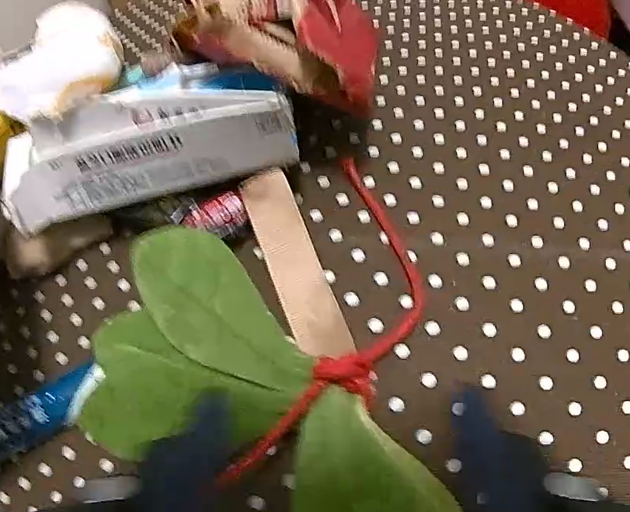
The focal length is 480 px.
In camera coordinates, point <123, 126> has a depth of 145 mm.
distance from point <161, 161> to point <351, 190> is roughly 71 mm
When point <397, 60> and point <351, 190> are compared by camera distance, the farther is point <397, 60>.
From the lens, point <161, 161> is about 150 mm away.
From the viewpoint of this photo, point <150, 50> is 283 mm away.
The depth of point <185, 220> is 158 mm.
